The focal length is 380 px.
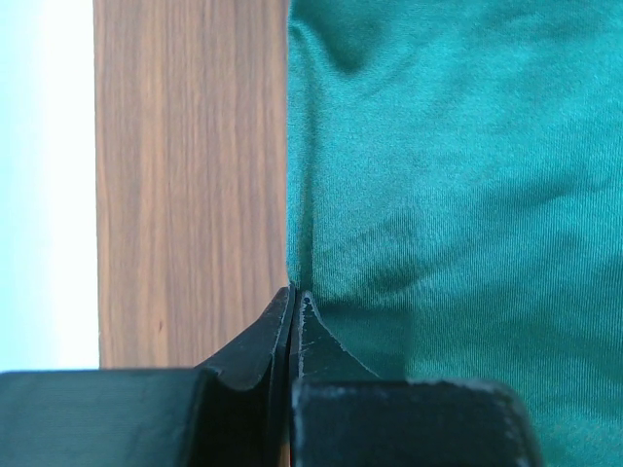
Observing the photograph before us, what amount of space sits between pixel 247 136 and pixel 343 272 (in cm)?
8.7

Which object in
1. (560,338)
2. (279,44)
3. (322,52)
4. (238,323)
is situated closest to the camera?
(560,338)

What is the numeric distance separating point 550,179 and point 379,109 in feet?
0.212

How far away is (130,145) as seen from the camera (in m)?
0.226

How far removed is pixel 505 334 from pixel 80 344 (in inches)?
10.49

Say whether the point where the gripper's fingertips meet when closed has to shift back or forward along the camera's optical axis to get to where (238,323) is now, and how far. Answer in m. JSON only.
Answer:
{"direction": "forward", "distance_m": 0.050}

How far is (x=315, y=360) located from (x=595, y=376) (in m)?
0.101

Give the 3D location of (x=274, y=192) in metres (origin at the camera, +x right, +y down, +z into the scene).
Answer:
(-0.021, -0.021, 0.183)

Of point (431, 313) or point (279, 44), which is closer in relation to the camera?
point (431, 313)

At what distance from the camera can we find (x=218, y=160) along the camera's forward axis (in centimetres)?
19.7

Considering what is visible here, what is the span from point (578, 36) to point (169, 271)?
213mm

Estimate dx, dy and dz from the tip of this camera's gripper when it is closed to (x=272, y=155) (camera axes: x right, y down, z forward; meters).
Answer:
(-0.014, -0.064, 0.034)

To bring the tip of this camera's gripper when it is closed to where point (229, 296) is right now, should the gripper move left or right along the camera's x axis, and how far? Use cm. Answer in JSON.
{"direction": "left", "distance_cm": 3.8}

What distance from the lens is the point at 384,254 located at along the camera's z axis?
0.144 metres

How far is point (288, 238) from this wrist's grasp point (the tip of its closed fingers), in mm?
25

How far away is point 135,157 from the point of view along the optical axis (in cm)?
22.4

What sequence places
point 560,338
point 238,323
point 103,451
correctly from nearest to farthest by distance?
point 103,451
point 560,338
point 238,323

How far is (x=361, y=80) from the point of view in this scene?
0.480 ft

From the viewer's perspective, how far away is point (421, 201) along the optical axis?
0.140m

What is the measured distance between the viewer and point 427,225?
0.457ft

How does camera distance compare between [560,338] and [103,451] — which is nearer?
[103,451]

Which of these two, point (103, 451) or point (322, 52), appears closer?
point (103, 451)

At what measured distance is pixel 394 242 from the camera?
14.3 cm

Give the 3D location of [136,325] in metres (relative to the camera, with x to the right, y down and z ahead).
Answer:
(-0.112, 0.055, 0.233)

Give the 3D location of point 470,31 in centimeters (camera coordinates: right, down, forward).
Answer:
(5.4, -7.3, 13.3)

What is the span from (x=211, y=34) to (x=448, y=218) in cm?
15.2

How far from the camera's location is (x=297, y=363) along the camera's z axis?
0.263ft
